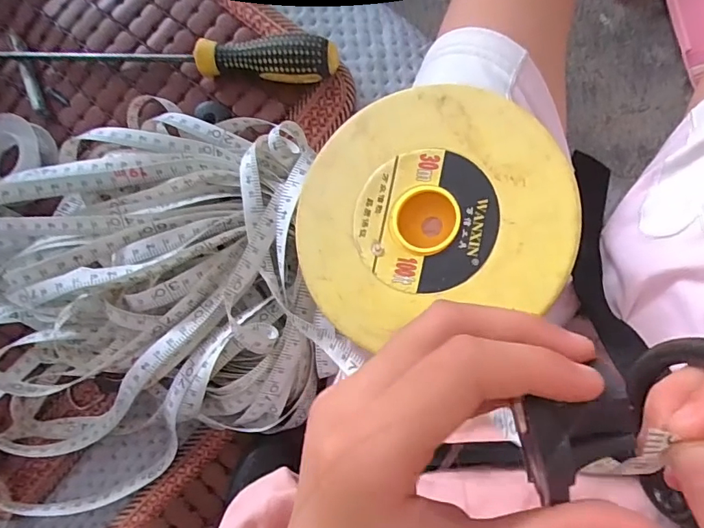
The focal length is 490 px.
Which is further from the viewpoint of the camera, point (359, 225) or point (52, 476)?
point (52, 476)

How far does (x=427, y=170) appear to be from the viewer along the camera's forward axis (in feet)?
0.859

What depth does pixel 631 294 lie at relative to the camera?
27.3cm

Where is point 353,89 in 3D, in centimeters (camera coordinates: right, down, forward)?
(0.1, -13.2, 36.6)

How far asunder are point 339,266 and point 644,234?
18.7 cm

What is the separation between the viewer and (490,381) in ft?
0.361

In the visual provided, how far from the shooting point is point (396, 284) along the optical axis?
0.848 feet

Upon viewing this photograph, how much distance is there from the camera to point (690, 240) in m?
0.266

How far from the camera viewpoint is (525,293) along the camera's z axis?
234 millimetres

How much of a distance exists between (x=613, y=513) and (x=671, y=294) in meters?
0.193

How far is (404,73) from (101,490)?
39.6 cm

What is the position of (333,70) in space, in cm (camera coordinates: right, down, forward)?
(-1.3, -13.9, 34.9)

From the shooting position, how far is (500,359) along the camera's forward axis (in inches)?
4.37

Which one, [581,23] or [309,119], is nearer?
[309,119]

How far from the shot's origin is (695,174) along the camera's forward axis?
11.18 inches

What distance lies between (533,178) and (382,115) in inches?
3.58

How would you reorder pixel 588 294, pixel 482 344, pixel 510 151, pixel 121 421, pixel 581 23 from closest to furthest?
pixel 482 344, pixel 510 151, pixel 588 294, pixel 121 421, pixel 581 23

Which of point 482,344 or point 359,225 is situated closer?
point 482,344

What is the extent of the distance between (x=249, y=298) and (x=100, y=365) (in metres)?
0.103

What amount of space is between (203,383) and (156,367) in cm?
3.1

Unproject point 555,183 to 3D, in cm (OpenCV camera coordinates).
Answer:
(10.2, -4.0, 23.8)

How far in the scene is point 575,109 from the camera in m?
0.760

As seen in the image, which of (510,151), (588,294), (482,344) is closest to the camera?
(482,344)
